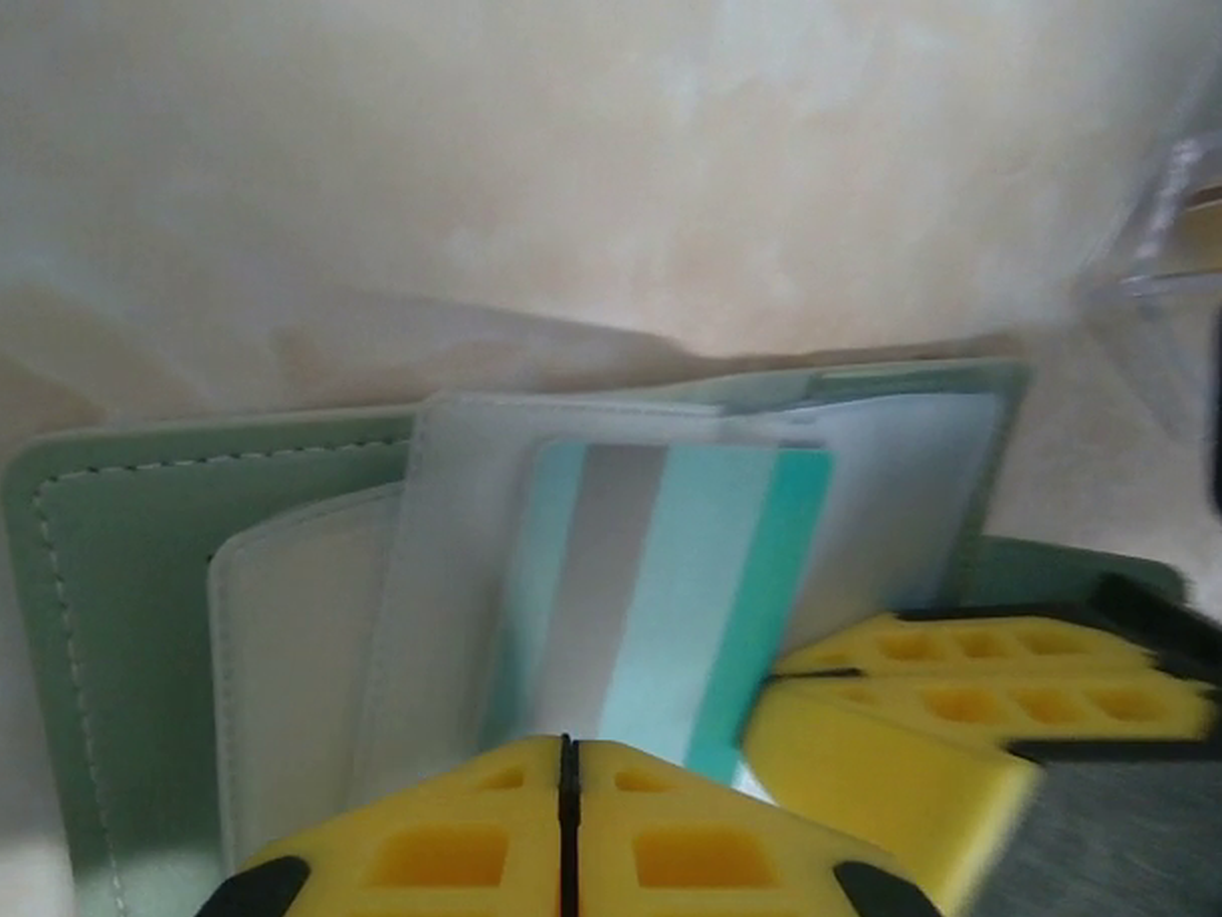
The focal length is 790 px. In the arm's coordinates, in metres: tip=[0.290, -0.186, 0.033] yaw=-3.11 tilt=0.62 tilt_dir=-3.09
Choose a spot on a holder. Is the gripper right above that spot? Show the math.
Holder: at (127, 606)
Going straight down, the gripper lands at: (517, 720)
Offset right in the image: about -0.039 m
Offset up in the image: about 0.028 m
Image right, in the arm's axes = (cos(yaw), sin(yaw)) = (cos(-3.11), sin(-3.11)) = (-1.000, -0.032)
Image up, in the arm's axes = (-sin(yaw), cos(yaw)) = (0.032, -1.000)
Move = offset right * image right + offset up * image up = -0.039 * (-1.000, -0.032) + 0.028 * (0.032, -1.000) = (0.040, -0.027) m
New position = tip + move = (0.290, -0.186) + (0.040, -0.027) = (0.330, -0.213) m
Length of the move = sqrt(0.040^2 + (-0.027)^2) = 0.048 m
Lined up (within 0.02 m)? 0.048 >= 0.02, so no
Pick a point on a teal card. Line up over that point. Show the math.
Teal card: at (660, 584)
Going straight down, the gripper lands at: (517, 720)
Offset right in the image: about 0.022 m
Offset up in the image: about 0.013 m
Image right, in the arm's axes = (cos(yaw), sin(yaw)) = (cos(-3.11), sin(-3.11)) = (-1.000, -0.032)
Image up, in the arm's axes = (-sin(yaw), cos(yaw)) = (0.032, -1.000)
Move = offset right * image right + offset up * image up = 0.022 * (-1.000, -0.032) + 0.013 * (0.032, -1.000) = (-0.022, -0.014) m
New position = tip + move = (0.290, -0.186) + (-0.022, -0.014) = (0.268, -0.200) m
Length of the move = sqrt((-0.022)^2 + (-0.014)^2) = 0.026 m
Lined up before the move (within 0.02 m)? 0.026 >= 0.02, so no
